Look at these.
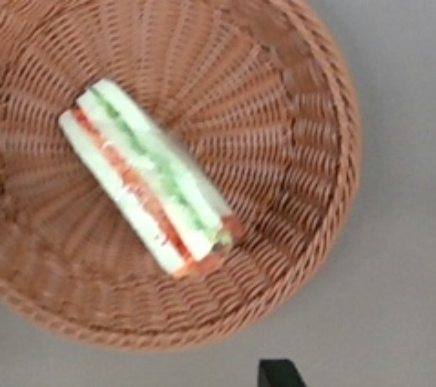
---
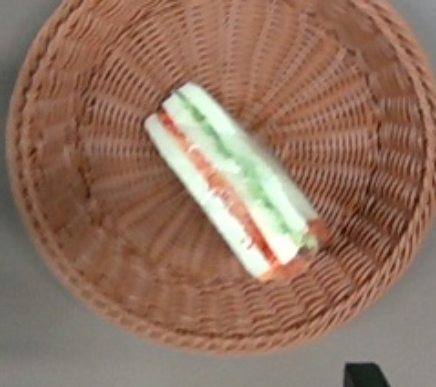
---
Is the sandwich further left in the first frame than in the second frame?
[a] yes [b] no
a
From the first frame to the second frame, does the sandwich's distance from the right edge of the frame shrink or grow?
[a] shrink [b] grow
a
